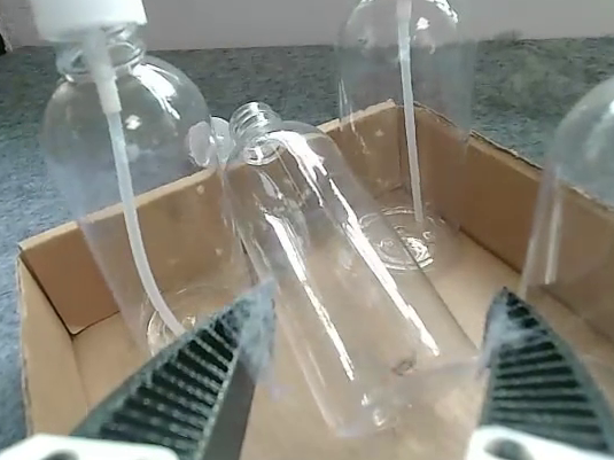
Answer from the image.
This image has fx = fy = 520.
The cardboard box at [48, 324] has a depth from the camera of 0.169 m.
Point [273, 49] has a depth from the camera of 0.373 m.
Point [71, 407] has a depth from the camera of 0.149 m.
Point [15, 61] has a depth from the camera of 0.446 m.
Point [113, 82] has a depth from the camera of 0.112 m.
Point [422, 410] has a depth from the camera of 0.150 m.
